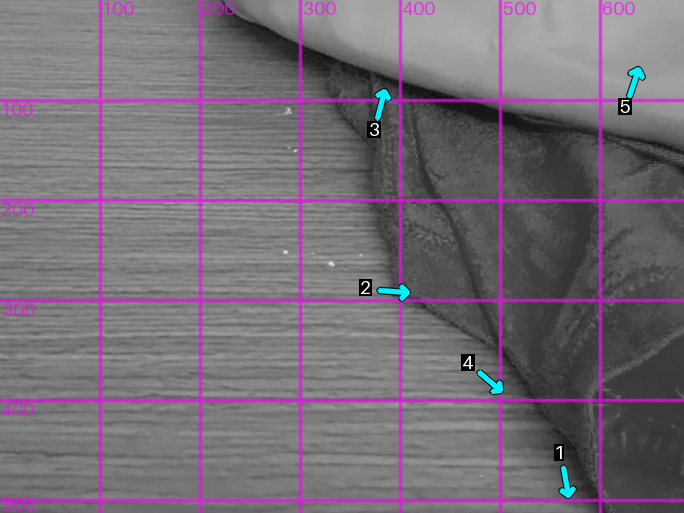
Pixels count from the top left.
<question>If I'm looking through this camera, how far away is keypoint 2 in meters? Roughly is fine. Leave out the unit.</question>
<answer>0.22</answer>
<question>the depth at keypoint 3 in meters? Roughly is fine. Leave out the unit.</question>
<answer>0.26</answer>
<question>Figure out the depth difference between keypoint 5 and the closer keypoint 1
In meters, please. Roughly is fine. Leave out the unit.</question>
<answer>0.03</answer>
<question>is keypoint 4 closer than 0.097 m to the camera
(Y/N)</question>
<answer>N.</answer>
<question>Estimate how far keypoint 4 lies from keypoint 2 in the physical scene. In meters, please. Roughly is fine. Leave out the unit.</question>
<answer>0.04</answer>
